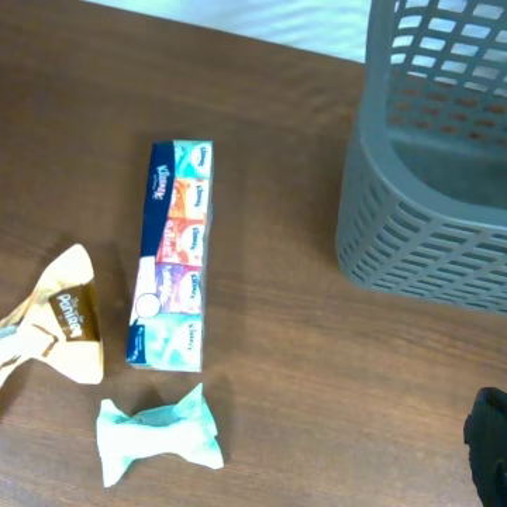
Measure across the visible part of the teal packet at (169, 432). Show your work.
Real span ~ 11.5 cm
Edges: (97, 444), (215, 425)
Span in pixels = sqrt((215 - 97)**2 + (444 - 425)**2) = 120 px
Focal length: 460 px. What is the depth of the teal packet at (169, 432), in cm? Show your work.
Distance = focal length * real span / span in pixels = 460 * 11.5 / 120 = 44.1 cm
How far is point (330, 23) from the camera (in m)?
0.648
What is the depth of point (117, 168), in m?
0.594
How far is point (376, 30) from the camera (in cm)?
32.1
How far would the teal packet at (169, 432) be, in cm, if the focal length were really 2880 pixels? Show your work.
Distance = focal length * real span / span in pixels = 2880 * 11.5 / 120 = 276.0 cm
